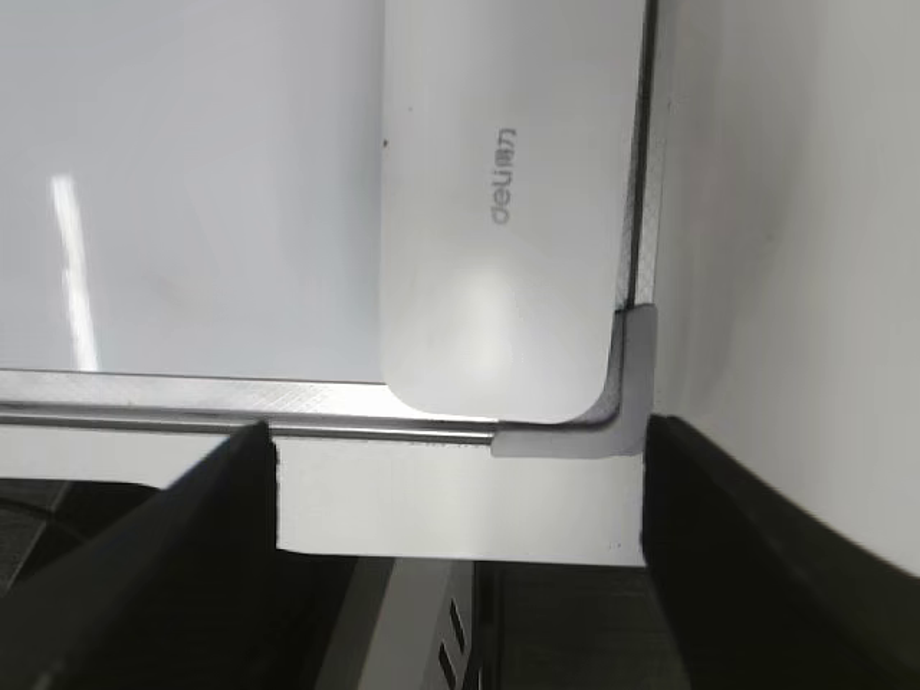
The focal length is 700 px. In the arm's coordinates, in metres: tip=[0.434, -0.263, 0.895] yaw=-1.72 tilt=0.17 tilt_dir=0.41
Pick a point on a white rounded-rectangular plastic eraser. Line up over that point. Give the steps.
White rounded-rectangular plastic eraser: at (509, 94)
Going straight down, the gripper lands at: (476, 327)
Gap right in the picture ≈ 0.008 m
Gap up in the picture ≈ 0.063 m
Picture right, in the arm's axes = (cos(yaw), sin(yaw)) = (cos(-1.72), sin(-1.72)) = (-0.149, -0.989)
Picture up, in the arm's axes = (-sin(yaw), cos(yaw)) = (0.989, -0.149)
Move = gap right × picture right + gap up × picture up = 0.008 × (-0.149, -0.989) + 0.063 × (0.989, -0.149) = (0.061, -0.017) m
New position = tip + move = (0.434, -0.263) + (0.061, -0.017) = (0.495, -0.280) m
Length of the move = √(0.061² + (-0.017)²) = 0.063 m
Lined up to begin with (within 0.02 m)? 0.063 ≥ 0.02, so no
